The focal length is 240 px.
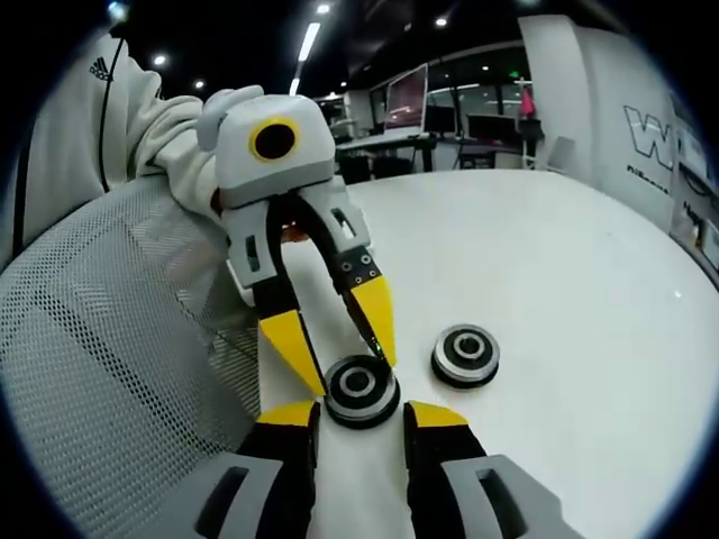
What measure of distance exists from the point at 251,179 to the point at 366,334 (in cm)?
11.3

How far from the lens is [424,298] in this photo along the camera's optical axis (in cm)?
19.8

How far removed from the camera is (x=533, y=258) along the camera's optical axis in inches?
8.83

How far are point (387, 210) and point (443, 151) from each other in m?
1.986

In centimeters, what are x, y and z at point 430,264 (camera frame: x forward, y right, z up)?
(23.8, 7.0, 2.1)

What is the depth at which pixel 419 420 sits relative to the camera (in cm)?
8.5

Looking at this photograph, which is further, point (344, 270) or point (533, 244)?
point (533, 244)

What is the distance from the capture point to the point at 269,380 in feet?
0.489

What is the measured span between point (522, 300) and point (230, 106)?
0.875 feet

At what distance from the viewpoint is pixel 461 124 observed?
9.521ft

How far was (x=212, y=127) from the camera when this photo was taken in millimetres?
100

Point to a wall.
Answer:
(658,136)

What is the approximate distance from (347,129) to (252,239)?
437.8 centimetres

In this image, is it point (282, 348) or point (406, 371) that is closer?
point (282, 348)

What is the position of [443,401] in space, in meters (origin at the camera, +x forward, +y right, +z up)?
(0.123, 0.047, -0.069)

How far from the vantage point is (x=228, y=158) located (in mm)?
104

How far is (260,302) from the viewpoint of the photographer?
115mm

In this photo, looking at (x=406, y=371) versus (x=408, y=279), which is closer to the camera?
(x=406, y=371)
